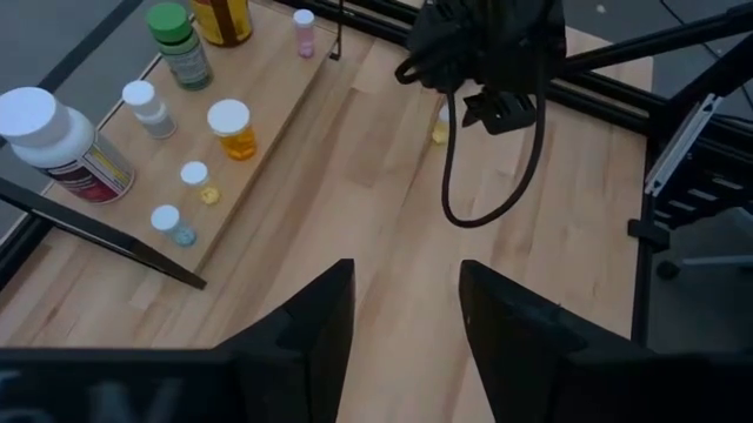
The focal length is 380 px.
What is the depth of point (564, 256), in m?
0.520
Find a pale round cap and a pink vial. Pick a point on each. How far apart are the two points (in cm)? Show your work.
Pale round cap: at (35, 119), depth ≈ 32.1 cm
Pink vial: at (304, 33), depth ≈ 51.1 cm
Gap across the image ≈ 25.2 cm
Depth gap = 51.1 - 32.1 = 19.0 cm
Distance = √(gap across the image² + depth gap²) = √(25.2² + 19.0²) = 31.6 cm
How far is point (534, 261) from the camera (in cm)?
51.3
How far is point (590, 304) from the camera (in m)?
0.498
